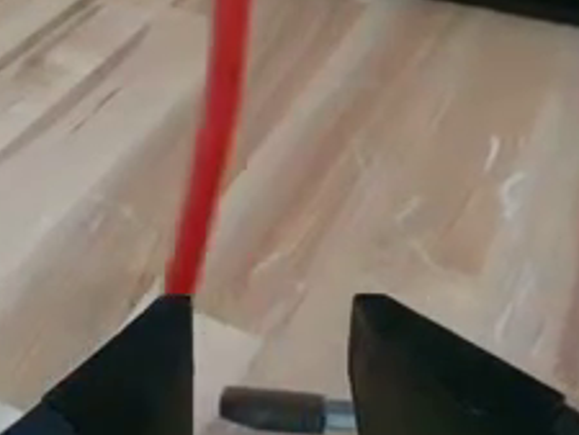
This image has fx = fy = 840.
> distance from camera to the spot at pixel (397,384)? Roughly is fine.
85 mm
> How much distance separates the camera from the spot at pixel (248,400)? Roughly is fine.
208 mm
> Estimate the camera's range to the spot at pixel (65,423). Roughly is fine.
67 mm
